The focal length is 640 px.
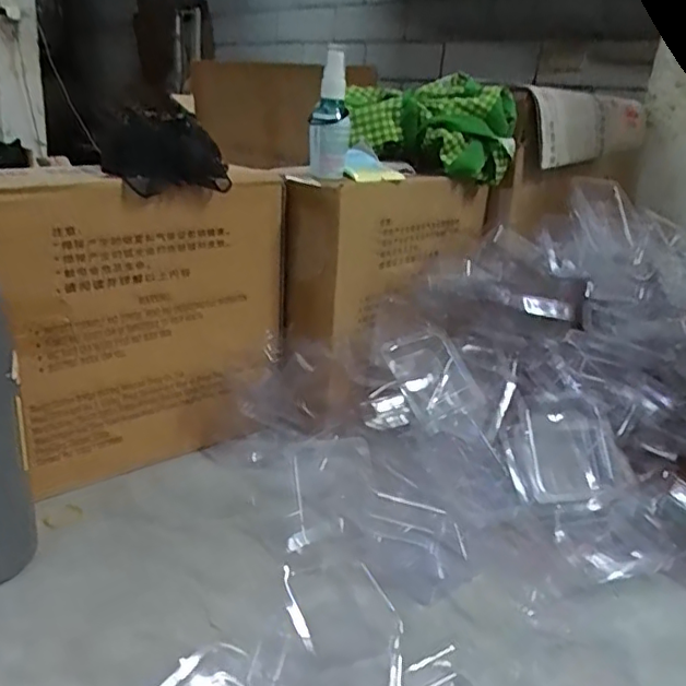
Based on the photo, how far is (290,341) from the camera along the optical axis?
65.2 centimetres

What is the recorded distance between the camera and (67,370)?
0.549 m

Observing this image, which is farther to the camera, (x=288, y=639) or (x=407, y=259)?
(x=407, y=259)

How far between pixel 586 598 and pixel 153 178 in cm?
48.1

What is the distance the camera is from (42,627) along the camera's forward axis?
1.407 feet

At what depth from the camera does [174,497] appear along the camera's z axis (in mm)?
590

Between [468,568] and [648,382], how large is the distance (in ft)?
1.012

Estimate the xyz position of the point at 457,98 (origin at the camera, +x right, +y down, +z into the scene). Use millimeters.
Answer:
(129, -277, 731)

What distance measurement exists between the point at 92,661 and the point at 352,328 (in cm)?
38.6

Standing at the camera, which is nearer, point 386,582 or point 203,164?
point 386,582

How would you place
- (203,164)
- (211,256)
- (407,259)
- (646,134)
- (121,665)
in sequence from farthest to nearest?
(646,134)
(407,259)
(211,256)
(203,164)
(121,665)

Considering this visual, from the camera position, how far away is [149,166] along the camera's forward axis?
55.1cm

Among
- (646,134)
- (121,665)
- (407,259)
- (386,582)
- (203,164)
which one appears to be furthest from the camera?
(646,134)

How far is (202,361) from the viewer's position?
630mm

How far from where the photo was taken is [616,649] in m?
0.450

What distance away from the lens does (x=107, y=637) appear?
0.431 m

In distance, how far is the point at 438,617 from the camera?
0.472 m

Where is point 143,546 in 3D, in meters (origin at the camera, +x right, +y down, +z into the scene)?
(-0.161, 0.164, 0.519)

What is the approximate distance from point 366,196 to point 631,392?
1.148ft

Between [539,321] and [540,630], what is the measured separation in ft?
1.208

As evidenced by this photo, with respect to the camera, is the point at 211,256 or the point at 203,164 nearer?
the point at 203,164

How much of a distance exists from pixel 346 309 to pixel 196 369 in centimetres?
16.5

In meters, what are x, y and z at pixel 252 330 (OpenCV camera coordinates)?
(-0.091, -0.013, 0.648)
